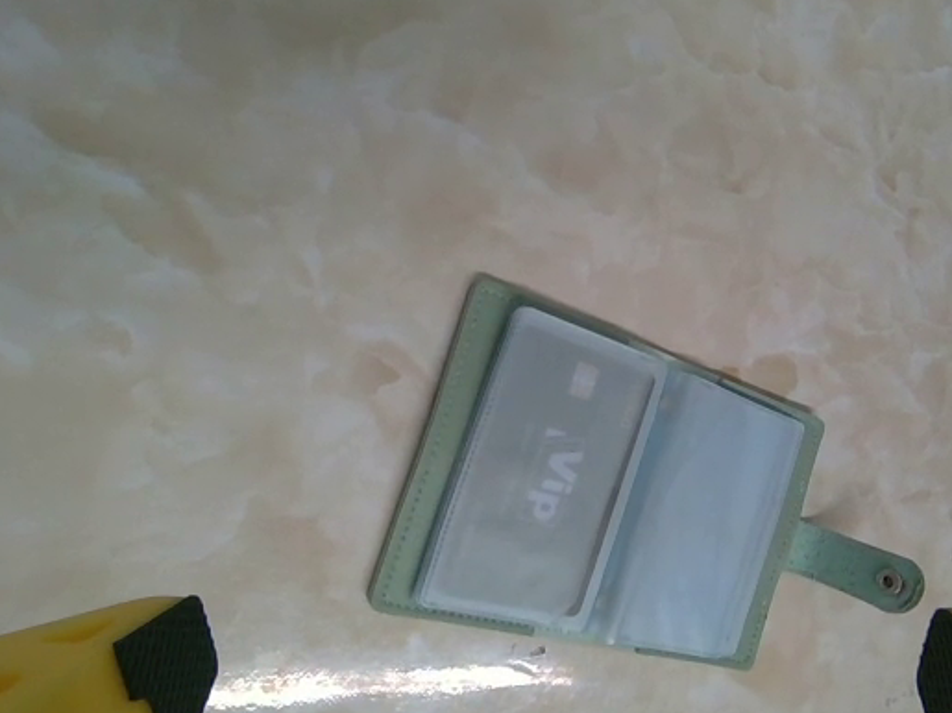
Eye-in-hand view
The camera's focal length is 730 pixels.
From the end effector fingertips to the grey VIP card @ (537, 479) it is 0.137 metres.
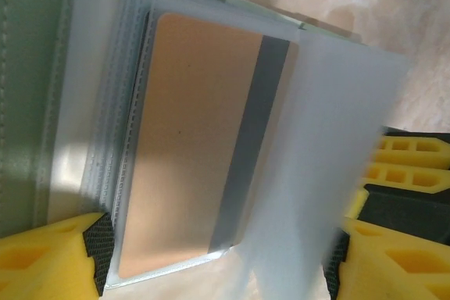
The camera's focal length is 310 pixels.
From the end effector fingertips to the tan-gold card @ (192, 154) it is 0.025 metres.
